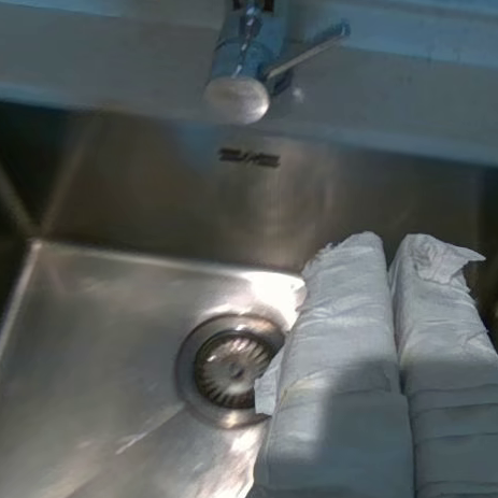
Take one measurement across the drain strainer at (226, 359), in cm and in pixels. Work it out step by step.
True size ~ 11.1 cm
Opposite edges: (210, 420), (239, 316)
Size in pixels = sqrt((239 - 210)**2 + (420 - 316)**2) = 108 px
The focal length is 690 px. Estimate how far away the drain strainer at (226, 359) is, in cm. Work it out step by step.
Distance = focal length * true size / size in pixels = 690 * 11.1 / 108 = 70.9 cm
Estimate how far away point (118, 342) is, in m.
0.697
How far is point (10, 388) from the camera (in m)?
0.670
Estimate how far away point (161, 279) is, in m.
0.732
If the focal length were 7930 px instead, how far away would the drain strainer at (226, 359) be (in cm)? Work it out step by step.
Distance = focal length * true size / size in pixels = 7930 * 11.1 / 108 = 815.0 cm
